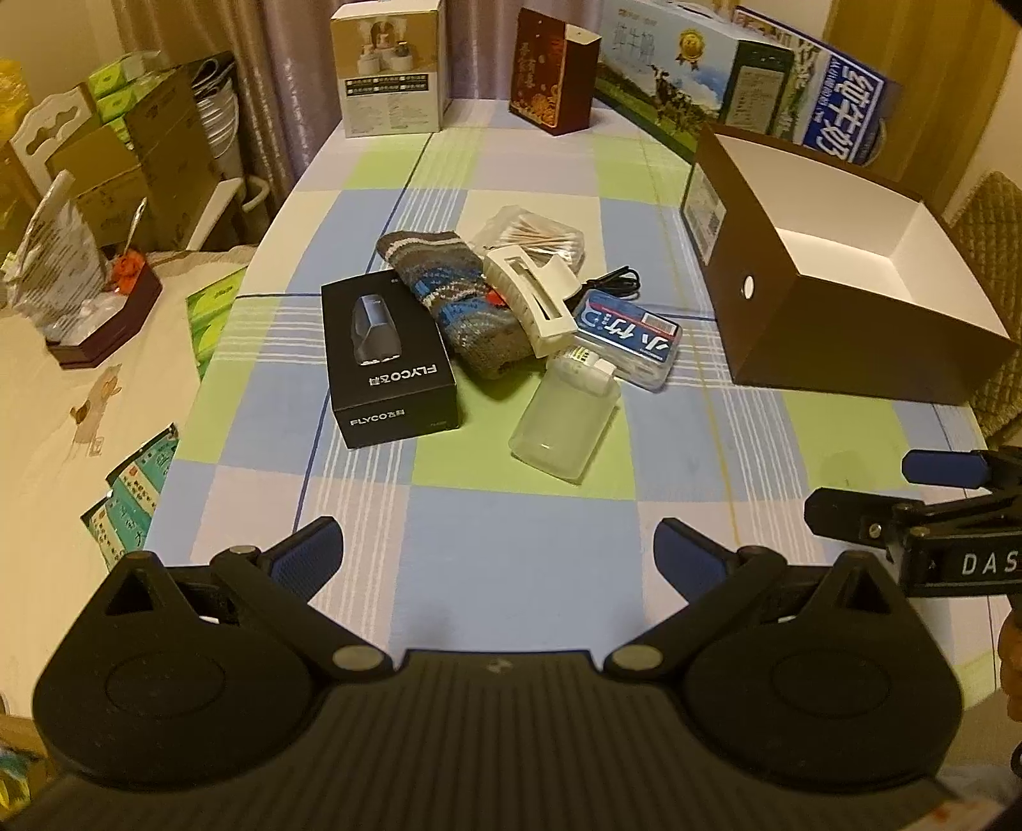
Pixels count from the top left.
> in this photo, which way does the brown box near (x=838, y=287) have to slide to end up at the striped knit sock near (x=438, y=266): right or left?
left
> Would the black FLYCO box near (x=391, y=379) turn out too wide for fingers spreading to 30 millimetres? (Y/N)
Y
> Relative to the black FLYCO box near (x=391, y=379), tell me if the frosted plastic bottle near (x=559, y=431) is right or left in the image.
right
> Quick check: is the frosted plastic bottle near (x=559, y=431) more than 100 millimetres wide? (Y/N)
N
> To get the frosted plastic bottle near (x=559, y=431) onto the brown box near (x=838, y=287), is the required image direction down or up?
up
